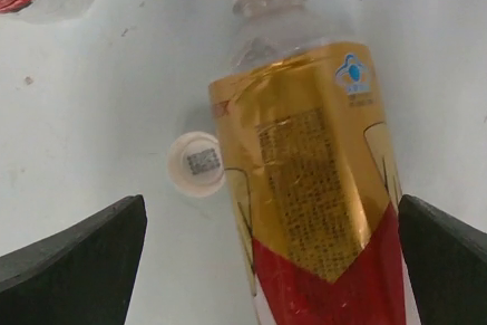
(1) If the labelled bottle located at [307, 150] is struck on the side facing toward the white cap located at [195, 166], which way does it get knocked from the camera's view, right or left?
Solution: right
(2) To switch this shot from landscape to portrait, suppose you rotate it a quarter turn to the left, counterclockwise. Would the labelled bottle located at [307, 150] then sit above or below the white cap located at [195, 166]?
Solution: above
